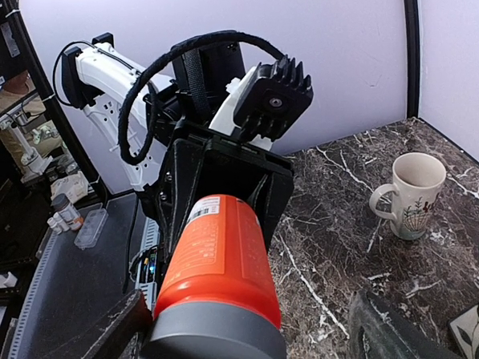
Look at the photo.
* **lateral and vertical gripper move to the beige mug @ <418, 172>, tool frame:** Right 0.291 meters / down 0.100 meters.
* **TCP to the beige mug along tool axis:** 0.309 meters.
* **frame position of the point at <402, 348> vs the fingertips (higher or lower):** Lower.
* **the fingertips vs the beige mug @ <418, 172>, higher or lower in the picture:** Lower.
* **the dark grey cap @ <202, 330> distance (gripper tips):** 0.028 meters.
